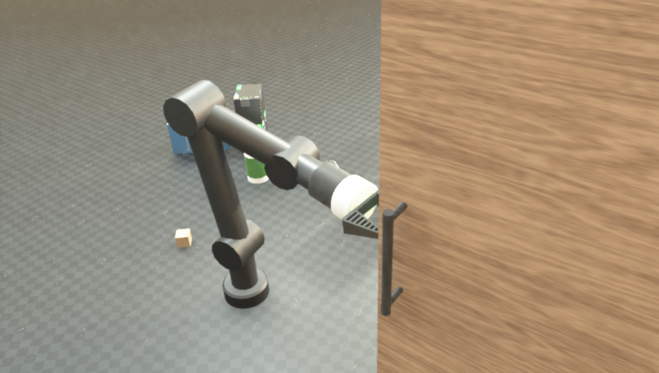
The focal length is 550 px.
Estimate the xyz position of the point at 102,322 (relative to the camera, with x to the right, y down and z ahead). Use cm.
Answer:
(-42.7, 25.7, 102.8)

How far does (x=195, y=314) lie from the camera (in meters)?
1.037

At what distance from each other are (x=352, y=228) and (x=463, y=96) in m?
0.387

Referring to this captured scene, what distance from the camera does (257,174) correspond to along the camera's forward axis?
138.3 cm

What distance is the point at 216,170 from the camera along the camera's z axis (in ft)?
2.956

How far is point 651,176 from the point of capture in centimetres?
38.3

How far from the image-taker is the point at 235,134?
0.870 m

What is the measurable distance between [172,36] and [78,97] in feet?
2.060

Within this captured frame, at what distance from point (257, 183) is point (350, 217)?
63.4cm

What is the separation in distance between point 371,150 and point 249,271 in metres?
0.619

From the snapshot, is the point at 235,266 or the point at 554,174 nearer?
the point at 554,174

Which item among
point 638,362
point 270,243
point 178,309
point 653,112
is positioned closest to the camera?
point 653,112

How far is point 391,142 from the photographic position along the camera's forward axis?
51.1 centimetres

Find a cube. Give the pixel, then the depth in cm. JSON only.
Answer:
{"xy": [183, 238], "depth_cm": 118.8}

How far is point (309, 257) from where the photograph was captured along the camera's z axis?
115.6cm

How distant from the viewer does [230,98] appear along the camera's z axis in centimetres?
183.2

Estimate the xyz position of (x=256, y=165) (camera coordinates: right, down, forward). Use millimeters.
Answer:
(-184, -52, 1369)

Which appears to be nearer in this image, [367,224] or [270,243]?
[367,224]
